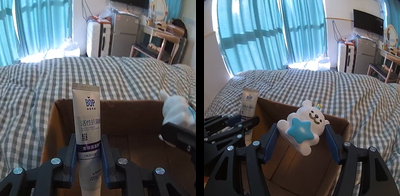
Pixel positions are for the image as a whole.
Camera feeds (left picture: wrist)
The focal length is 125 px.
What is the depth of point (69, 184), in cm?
6.6
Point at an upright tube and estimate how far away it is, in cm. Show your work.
Position in the image: (88, 129)
Edge pixels: (75, 142), (100, 141)
Size in pixels = sqrt((100 - 75)^2 + (142 - 141)^2) = 25 px
True size: about 2.1 cm
Depth = focal length * true size / size in pixels = 125 * 2.1 / 25 = 10.5 cm
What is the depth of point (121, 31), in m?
1.515
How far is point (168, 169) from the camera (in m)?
0.188
